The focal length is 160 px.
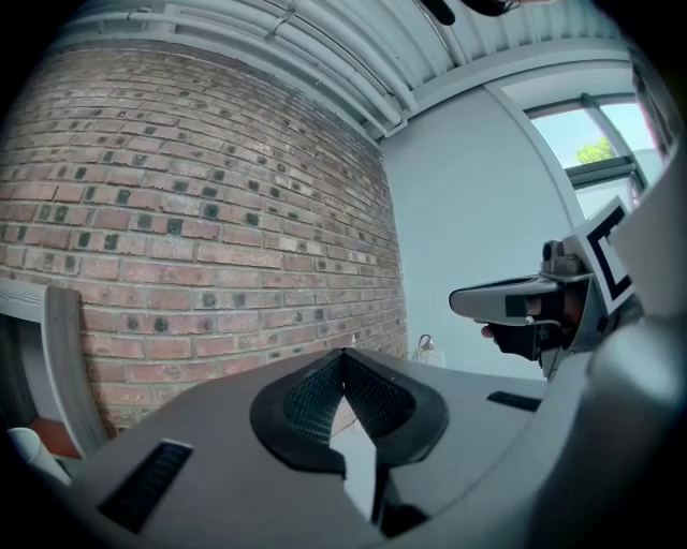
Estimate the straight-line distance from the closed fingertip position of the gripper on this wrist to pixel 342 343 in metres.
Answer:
0.54

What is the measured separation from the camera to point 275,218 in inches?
19.02

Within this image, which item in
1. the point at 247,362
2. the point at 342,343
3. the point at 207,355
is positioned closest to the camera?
the point at 207,355

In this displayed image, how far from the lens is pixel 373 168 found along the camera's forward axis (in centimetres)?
103.8

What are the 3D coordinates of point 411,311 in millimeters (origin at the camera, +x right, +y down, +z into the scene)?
(461, 257, 1014)

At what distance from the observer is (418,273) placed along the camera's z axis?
1009 millimetres

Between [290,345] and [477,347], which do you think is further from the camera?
[477,347]

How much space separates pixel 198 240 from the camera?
320 mm

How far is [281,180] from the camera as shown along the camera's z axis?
20.21 inches

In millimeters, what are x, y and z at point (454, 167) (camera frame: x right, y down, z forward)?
(770, -726, 863)

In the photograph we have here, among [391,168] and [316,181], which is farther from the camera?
[391,168]

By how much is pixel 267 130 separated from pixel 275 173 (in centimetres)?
22.2

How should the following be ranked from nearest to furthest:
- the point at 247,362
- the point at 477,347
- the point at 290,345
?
the point at 247,362 < the point at 290,345 < the point at 477,347

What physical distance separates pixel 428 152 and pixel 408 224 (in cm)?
61.3

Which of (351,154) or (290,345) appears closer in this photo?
(290,345)

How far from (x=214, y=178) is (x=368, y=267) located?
712 mm

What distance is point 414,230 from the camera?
1.04 metres

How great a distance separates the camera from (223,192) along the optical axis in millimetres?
372

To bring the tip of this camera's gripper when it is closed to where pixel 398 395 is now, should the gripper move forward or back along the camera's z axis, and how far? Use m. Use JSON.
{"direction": "back", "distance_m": 0.054}

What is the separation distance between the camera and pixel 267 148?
18.95 inches

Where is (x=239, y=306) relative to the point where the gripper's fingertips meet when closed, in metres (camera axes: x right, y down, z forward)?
(-0.275, 0.033, 0.267)

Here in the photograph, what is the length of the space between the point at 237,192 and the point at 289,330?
17.55 inches

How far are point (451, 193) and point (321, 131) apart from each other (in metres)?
0.89

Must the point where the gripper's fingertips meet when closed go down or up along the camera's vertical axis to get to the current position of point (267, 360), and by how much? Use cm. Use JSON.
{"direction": "down", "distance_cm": 19.5}

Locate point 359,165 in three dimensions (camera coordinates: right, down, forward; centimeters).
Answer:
(10.5, -68.2, 91.1)

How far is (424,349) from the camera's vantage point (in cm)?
53.7

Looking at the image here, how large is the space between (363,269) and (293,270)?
1.190 ft
